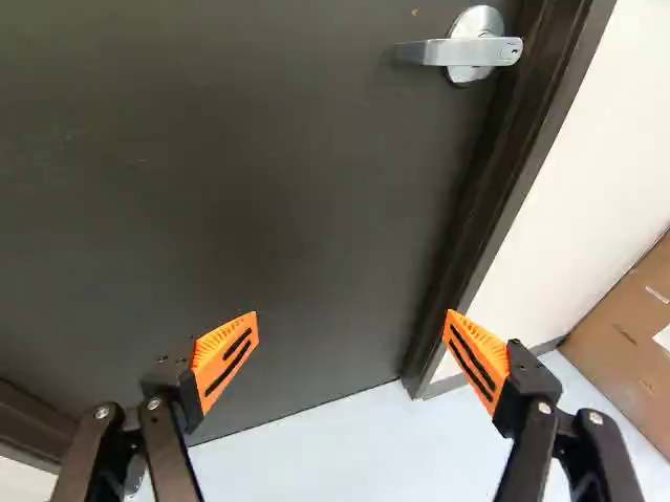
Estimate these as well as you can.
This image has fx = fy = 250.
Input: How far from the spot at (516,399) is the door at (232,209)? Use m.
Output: 0.372 metres.
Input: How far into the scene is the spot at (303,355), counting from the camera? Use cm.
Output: 64.1 centimetres.
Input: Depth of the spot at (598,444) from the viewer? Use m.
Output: 0.081 metres.
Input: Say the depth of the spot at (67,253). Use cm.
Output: 34.0 centimetres.
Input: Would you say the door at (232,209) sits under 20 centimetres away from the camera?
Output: No.
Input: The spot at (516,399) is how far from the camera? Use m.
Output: 0.104 metres.
